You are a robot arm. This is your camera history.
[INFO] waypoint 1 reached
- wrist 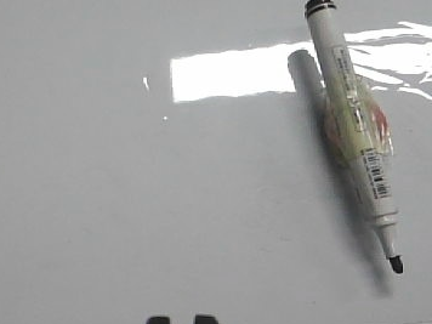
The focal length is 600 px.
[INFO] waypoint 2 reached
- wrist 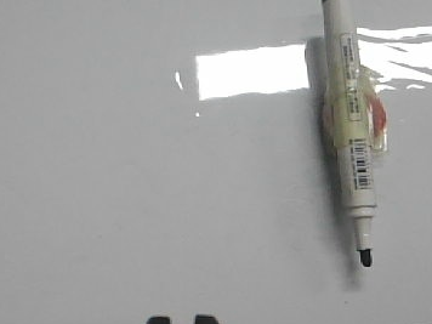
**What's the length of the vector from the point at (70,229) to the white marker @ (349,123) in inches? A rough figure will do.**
It's about 6 in.

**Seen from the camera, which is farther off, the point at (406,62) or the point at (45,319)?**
The farther one is the point at (406,62).

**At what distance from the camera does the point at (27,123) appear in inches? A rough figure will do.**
About 12 in from the camera.

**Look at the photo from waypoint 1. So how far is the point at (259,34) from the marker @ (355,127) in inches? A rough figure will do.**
About 3 in apart.

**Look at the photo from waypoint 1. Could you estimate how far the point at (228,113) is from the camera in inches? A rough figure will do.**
That's 12 in.

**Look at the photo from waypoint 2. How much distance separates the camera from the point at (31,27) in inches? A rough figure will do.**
It's about 13 in away.

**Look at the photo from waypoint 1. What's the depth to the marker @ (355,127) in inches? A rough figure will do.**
It's roughly 11 in from the lens.

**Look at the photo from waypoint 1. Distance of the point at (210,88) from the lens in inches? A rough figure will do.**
12 in, roughly.

